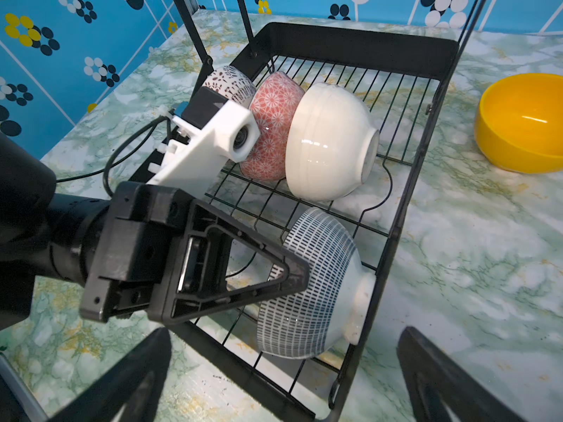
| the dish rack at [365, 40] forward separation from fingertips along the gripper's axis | 33.9 centimeters. |
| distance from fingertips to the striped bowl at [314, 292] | 5.8 centimeters. |
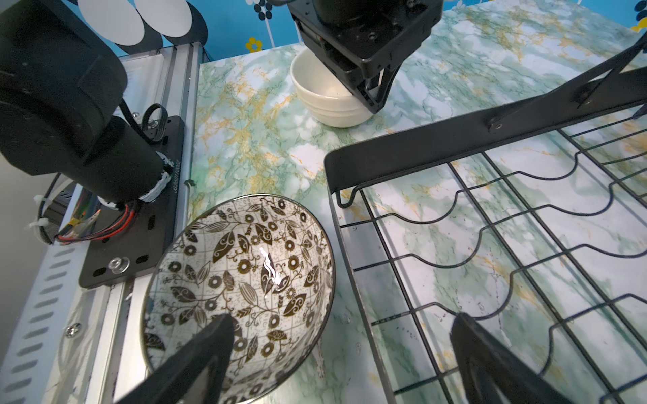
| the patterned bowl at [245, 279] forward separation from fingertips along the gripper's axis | 7.7 centimeters. |
